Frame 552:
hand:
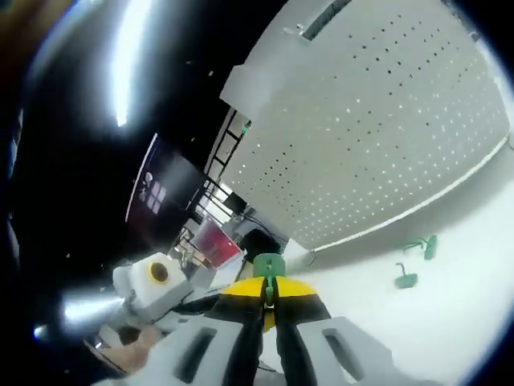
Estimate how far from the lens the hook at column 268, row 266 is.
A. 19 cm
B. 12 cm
B
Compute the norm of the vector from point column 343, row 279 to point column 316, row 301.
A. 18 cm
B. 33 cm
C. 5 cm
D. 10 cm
B
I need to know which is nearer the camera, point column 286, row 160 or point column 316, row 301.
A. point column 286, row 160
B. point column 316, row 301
B
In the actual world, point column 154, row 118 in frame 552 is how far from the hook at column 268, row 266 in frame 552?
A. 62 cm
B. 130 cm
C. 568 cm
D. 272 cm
D
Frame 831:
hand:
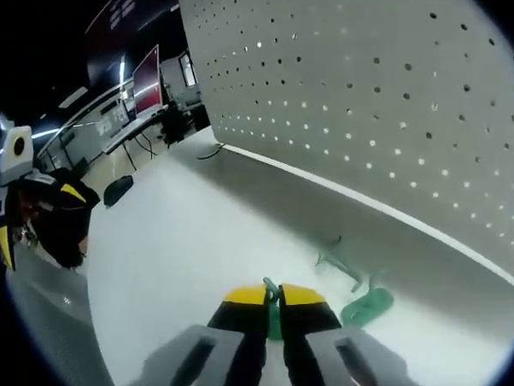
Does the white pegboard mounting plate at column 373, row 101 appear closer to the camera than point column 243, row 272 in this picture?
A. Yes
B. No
A
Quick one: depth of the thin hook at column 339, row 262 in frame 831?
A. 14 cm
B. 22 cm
A
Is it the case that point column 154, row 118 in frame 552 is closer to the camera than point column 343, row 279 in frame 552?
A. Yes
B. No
B
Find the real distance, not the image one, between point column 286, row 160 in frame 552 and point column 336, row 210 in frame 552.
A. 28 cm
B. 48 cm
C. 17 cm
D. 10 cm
C
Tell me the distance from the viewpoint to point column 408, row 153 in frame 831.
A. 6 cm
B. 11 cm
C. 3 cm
B
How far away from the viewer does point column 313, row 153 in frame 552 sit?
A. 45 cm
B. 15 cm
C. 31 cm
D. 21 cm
C
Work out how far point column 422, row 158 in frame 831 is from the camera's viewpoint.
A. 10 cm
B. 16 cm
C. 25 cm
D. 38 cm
A
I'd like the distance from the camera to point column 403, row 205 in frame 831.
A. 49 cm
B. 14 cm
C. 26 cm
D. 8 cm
B
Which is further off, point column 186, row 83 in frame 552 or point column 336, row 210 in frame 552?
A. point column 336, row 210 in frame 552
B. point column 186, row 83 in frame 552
B
